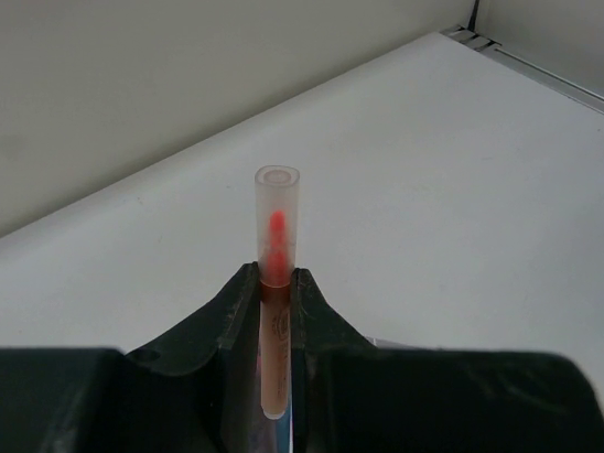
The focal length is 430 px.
Query: What's the camera depth reading for the spot at pixel (362,224)? Measure in centimetres.
Result: 45.2
Query: what depth is the spot at pixel (178,62) at
Measure in centimetres.
Result: 46.3
Query: Please report the distance between the lens and the spot at pixel (406,126). Measure in centimetres.
Result: 54.9
